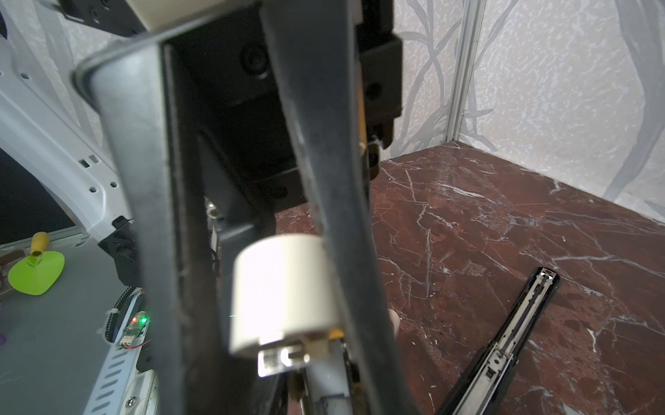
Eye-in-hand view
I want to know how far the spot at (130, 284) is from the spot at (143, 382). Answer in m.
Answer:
0.108m
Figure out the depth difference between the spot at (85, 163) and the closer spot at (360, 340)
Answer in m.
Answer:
0.217m
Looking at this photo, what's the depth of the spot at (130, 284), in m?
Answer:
0.295m
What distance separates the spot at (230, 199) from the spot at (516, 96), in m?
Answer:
0.741m
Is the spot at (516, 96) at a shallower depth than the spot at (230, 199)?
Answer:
No
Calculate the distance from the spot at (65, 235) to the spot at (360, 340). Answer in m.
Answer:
0.799m
